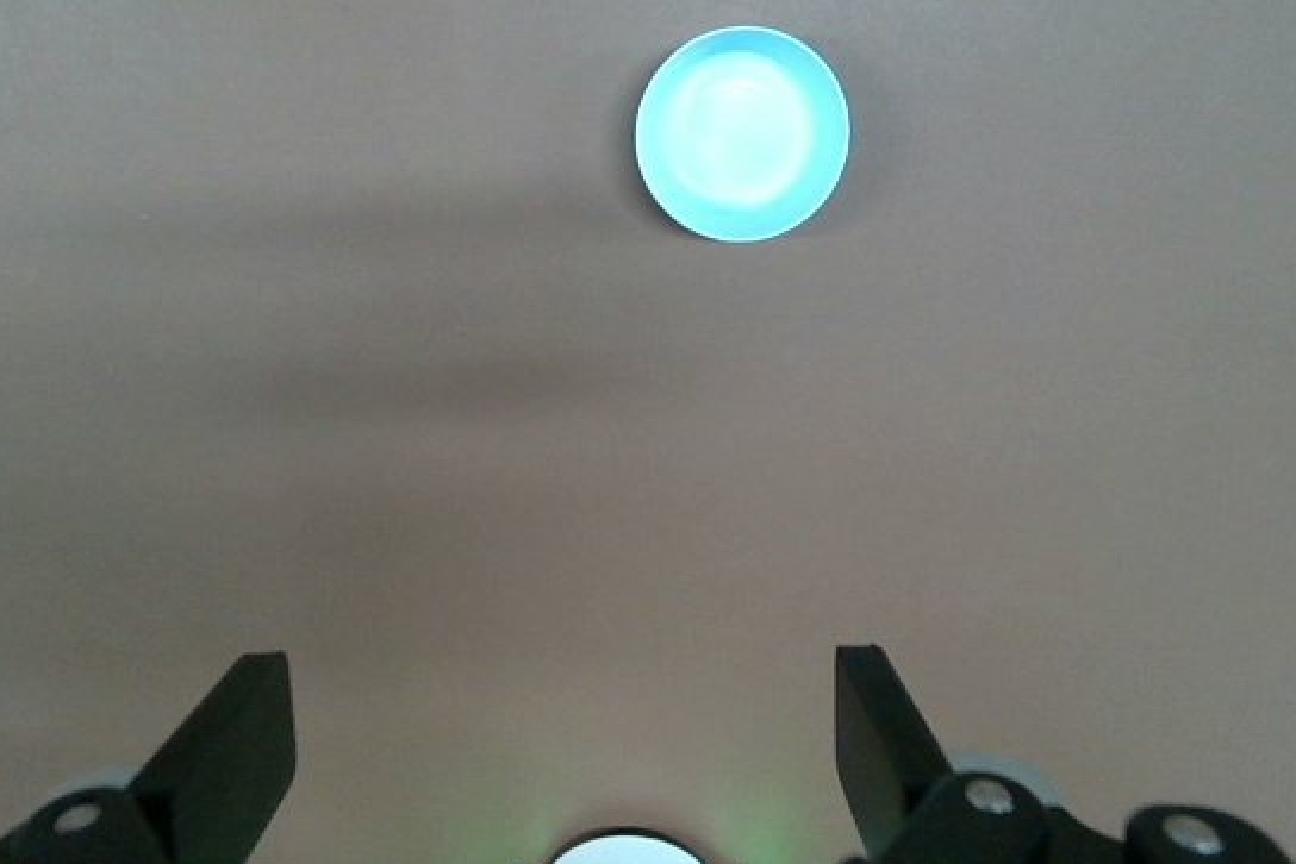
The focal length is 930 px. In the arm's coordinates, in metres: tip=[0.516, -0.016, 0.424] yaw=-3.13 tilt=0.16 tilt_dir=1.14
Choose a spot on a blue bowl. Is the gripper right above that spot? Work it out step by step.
Blue bowl: pixel (742, 134)
Spot straight below the gripper: (646, 248)
Offset right in the image: about 0.058 m
Offset up in the image: about 0.070 m
Image right, in the arm's axes = (cos(yaw), sin(yaw)) = (cos(-3.13), sin(-3.13)) = (-1.000, -0.012)
Image up, in the arm's axes = (-sin(yaw), cos(yaw)) = (0.012, -1.000)
Move = offset right * image right + offset up * image up = 0.058 * (-1.000, -0.012) + 0.070 * (0.012, -1.000) = (-0.057, -0.071) m
Target = tip + move = (0.516, -0.016) + (-0.057, -0.071) = (0.459, -0.087) m
Length of the move = sqrt((-0.057)^2 + (-0.071)^2) = 0.091 m
Lined up (within 0.02 m)? 0.091 >= 0.02, so no
